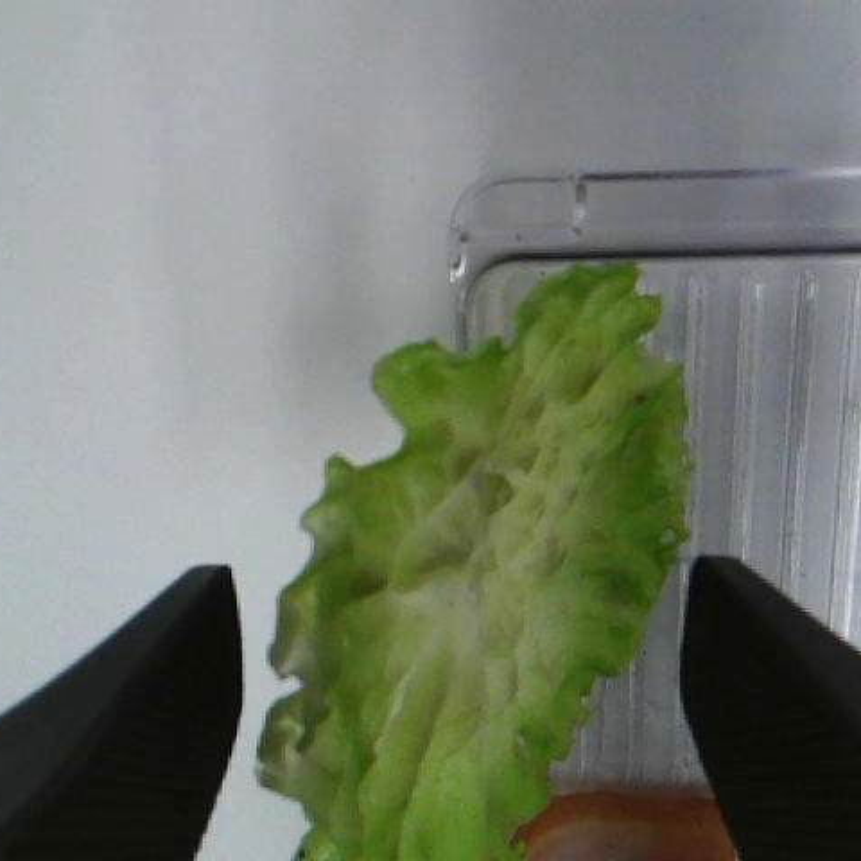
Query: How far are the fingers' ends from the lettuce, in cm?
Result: 2.4 cm
